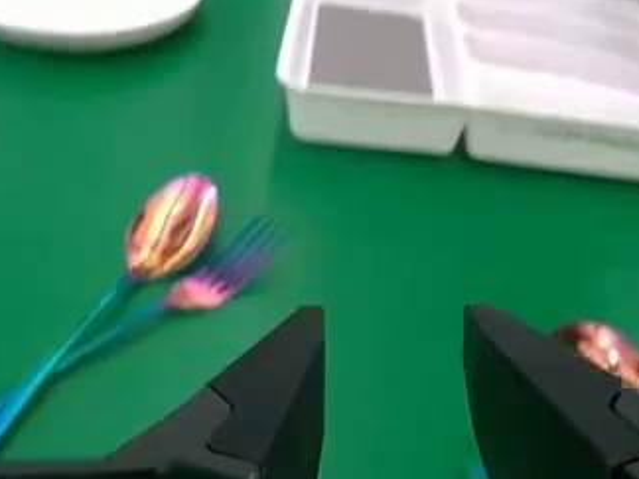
So how far is the spot at pixel (x=478, y=399) from the spot at pixel (x=580, y=261) (centimeters)? Tell me briefly. About 31.1 centimeters.
Can you measure the spot at pixel (x=259, y=409) to the spot at pixel (x=411, y=71) (centimeters)? Tell me briefly. Looks like 47.6 centimeters.
Range to the spot at pixel (x=411, y=71) (centimeters)? Tell me briefly. That's 51.2 centimeters.
What's the camera's distance to the spot at pixel (x=259, y=409) (centimeters)? Tell me briefly. Roughly 6.9 centimeters.
